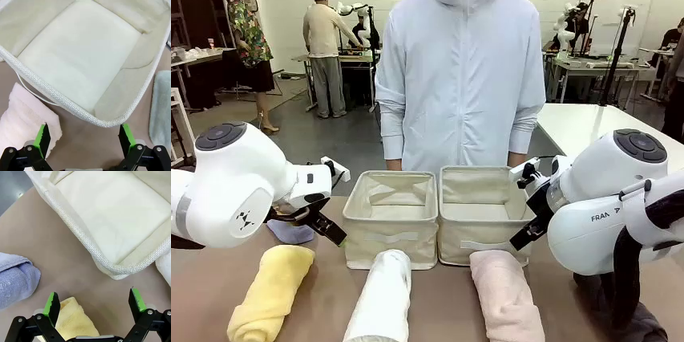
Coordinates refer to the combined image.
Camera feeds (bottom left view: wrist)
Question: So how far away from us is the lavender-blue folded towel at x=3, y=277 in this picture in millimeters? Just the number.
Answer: 165

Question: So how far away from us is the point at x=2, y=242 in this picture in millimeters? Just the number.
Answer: 299

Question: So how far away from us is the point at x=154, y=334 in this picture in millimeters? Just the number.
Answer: 207

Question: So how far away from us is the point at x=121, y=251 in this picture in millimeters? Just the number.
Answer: 235

